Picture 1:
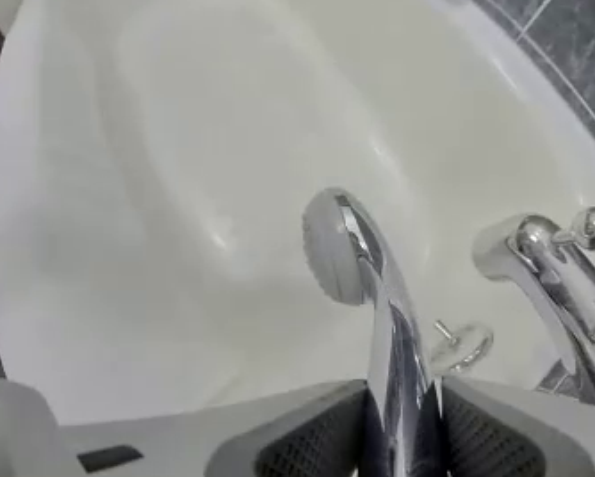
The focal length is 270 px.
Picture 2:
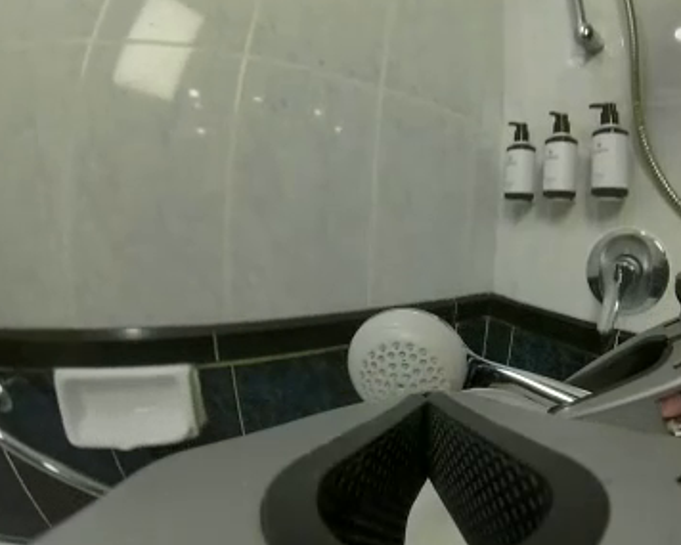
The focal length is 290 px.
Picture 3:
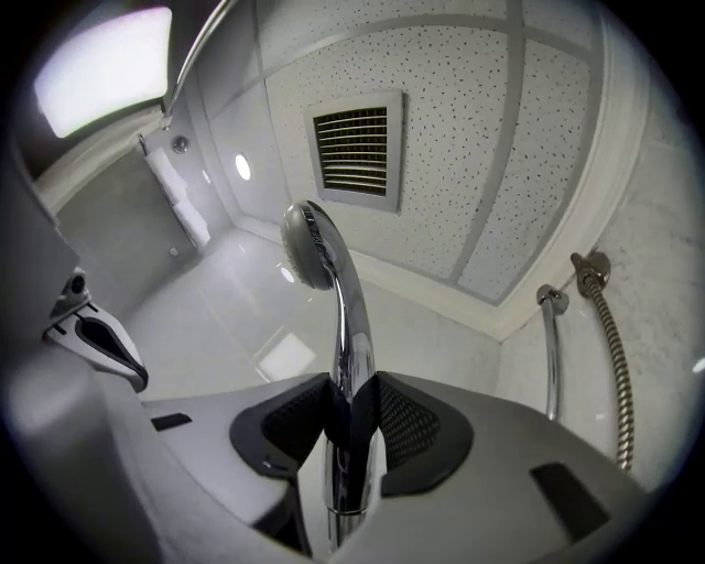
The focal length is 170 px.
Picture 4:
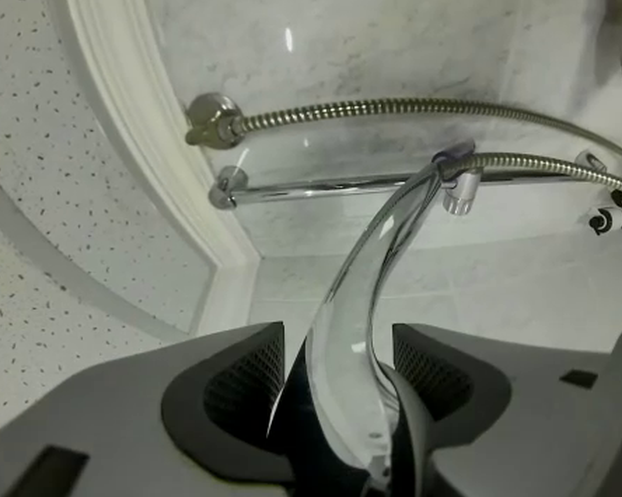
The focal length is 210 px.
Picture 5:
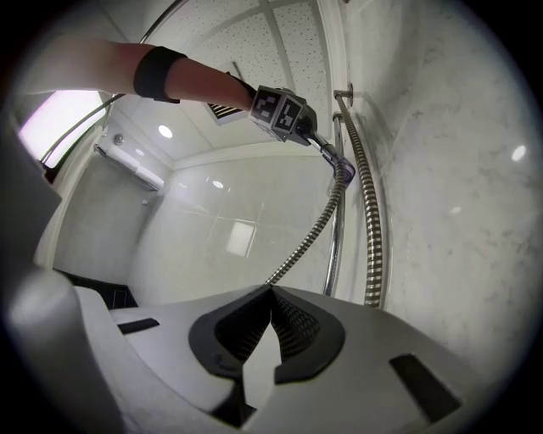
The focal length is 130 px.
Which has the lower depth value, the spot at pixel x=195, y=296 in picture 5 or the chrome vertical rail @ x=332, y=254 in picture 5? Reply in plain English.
Of the spot at pixel x=195, y=296 in picture 5 and the chrome vertical rail @ x=332, y=254 in picture 5, the lower depth value goes to the chrome vertical rail @ x=332, y=254 in picture 5.

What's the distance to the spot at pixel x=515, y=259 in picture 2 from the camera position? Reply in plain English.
The distance from the camera to the spot at pixel x=515, y=259 in picture 2 comes out to 56.9 centimeters.

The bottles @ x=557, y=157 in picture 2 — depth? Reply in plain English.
The range from the camera to the bottles @ x=557, y=157 in picture 2 is 38.2 centimeters.

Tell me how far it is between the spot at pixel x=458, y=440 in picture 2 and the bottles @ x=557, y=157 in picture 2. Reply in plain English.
The 3D distance between the spot at pixel x=458, y=440 in picture 2 and the bottles @ x=557, y=157 in picture 2 comes to 51.6 centimeters.

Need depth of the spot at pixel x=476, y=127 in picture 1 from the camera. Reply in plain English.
Looking through the camera, the spot at pixel x=476, y=127 in picture 1 is about 25.9 centimeters away.

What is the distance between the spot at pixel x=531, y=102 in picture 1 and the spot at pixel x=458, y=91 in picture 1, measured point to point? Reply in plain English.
Measured point to point, the spot at pixel x=531, y=102 in picture 1 and the spot at pixel x=458, y=91 in picture 1 are 10.6 centimeters apart.

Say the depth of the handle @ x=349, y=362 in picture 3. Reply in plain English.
From the lens, the handle @ x=349, y=362 in picture 3 is about 9.3 centimeters away.

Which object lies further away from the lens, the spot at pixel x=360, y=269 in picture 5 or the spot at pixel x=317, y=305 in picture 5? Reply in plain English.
Of the spot at pixel x=360, y=269 in picture 5 and the spot at pixel x=317, y=305 in picture 5, the camera is farther from the spot at pixel x=360, y=269 in picture 5.

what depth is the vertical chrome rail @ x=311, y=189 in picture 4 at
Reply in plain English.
Seen from the camera, the vertical chrome rail @ x=311, y=189 in picture 4 lies at a depth of 24.8 centimeters.

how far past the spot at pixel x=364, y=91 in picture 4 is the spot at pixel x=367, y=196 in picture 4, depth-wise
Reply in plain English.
The spot at pixel x=367, y=196 in picture 4 is more remote from the camera than the spot at pixel x=364, y=91 in picture 4 by 13.0 centimeters.

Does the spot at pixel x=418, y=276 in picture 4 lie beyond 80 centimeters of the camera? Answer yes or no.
No

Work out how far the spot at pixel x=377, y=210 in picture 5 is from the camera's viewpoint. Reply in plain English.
By my estimate, the spot at pixel x=377, y=210 in picture 5 is 12.4 centimeters from the camera.

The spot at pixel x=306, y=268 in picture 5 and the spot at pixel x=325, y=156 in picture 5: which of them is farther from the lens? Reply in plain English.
For the spot at pixel x=306, y=268 in picture 5 versus the spot at pixel x=325, y=156 in picture 5, the deeper object is the spot at pixel x=306, y=268 in picture 5.

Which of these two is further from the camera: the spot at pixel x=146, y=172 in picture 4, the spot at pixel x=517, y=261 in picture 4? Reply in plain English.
From the camera's viewpoint, the farther of the spot at pixel x=146, y=172 in picture 4 and the spot at pixel x=517, y=261 in picture 4 is the spot at pixel x=517, y=261 in picture 4.

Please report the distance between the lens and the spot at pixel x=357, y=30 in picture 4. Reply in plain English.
The distance from the camera to the spot at pixel x=357, y=30 in picture 4 comes out to 13.4 centimeters.

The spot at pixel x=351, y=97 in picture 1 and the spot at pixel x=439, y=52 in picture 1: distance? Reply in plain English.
The distance separating the spot at pixel x=351, y=97 in picture 1 and the spot at pixel x=439, y=52 in picture 1 is roughly 13.7 centimeters.

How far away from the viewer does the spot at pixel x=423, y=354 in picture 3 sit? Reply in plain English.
The spot at pixel x=423, y=354 in picture 3 appears at a camera distance of 37.4 centimeters.

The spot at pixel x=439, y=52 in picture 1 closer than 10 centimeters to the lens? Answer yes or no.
No

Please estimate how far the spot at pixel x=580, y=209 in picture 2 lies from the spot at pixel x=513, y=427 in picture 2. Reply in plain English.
Taking depth into account, the spot at pixel x=580, y=209 in picture 2 and the spot at pixel x=513, y=427 in picture 2 are 54.0 centimeters apart.

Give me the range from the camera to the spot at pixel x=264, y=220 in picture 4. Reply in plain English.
Seen from the camera, the spot at pixel x=264, y=220 in picture 4 lies at a depth of 38.0 centimeters.

